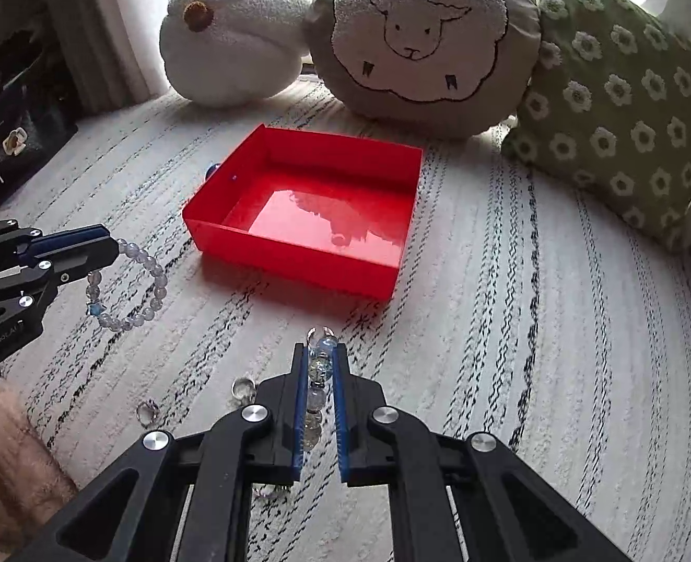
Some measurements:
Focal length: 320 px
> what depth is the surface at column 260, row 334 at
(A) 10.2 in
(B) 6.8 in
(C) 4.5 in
A
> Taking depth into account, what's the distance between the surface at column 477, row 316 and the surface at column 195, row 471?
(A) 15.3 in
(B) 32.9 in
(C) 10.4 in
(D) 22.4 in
C
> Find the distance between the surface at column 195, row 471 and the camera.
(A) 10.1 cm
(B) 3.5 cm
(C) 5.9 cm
C
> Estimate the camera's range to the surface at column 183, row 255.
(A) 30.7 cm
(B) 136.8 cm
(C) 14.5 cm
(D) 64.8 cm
A
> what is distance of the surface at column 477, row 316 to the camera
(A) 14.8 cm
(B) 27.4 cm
B
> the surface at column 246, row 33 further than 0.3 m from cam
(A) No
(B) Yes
B
